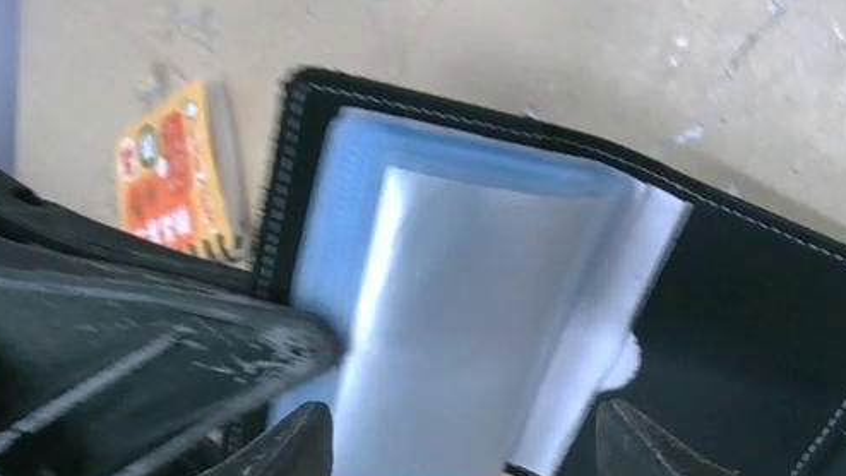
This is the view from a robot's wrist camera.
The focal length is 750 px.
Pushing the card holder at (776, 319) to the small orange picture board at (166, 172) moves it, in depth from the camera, farther
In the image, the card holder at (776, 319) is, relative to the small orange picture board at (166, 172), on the right.
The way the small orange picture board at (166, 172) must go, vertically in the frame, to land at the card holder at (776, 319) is down.
